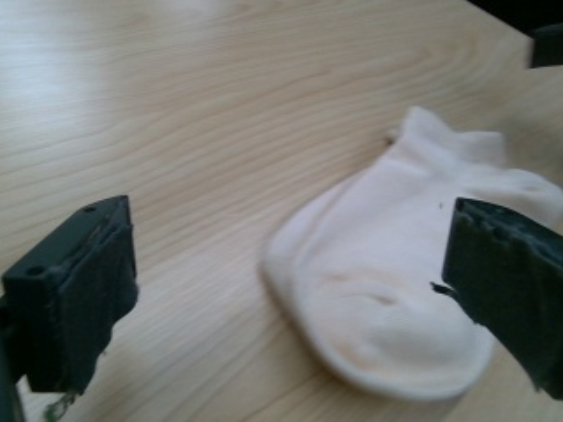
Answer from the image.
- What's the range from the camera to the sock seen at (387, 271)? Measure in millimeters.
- Approximately 161 millimeters.
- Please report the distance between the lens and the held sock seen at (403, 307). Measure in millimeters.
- Not found.
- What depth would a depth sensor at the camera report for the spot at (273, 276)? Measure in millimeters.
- Approximately 145 millimeters.
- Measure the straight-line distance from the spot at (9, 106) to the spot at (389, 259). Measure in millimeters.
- Approximately 179 millimeters.
